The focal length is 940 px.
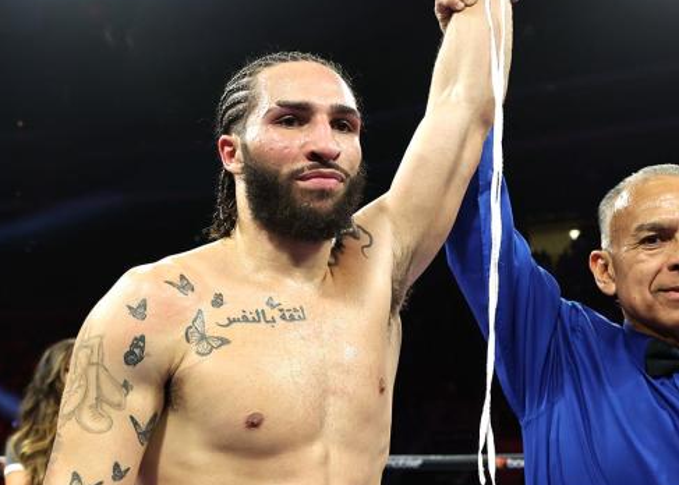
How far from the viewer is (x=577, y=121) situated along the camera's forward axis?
10560 mm

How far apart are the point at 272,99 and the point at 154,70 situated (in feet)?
34.2

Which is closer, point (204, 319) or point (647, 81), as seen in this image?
point (204, 319)

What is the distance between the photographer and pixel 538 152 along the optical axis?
10741 mm

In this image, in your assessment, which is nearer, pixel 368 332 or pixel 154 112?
pixel 368 332

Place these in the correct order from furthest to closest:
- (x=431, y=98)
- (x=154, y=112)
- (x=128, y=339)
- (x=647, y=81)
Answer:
(x=154, y=112) → (x=647, y=81) → (x=431, y=98) → (x=128, y=339)

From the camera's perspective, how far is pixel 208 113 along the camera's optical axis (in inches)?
448

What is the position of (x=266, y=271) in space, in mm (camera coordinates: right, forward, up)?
(-111, 1436, -44)

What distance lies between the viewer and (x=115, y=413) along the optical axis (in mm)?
1249

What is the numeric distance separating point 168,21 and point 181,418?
967cm

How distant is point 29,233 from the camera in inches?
491

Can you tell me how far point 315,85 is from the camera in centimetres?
146

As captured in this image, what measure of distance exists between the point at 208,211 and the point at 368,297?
10502mm

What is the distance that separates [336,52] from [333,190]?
30.7 feet

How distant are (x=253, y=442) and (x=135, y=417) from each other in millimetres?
161

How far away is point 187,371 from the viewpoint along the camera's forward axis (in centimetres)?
129

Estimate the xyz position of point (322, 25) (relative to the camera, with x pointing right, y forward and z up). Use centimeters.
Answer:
(-19, 1029, 235)

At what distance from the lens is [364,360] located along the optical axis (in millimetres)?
1413

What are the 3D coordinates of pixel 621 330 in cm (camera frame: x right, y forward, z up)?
(54, 182, -17)

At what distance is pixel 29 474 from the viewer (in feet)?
9.50

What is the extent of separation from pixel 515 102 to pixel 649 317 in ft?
30.0

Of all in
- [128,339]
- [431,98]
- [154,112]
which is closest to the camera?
[128,339]

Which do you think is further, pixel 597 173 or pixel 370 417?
pixel 597 173
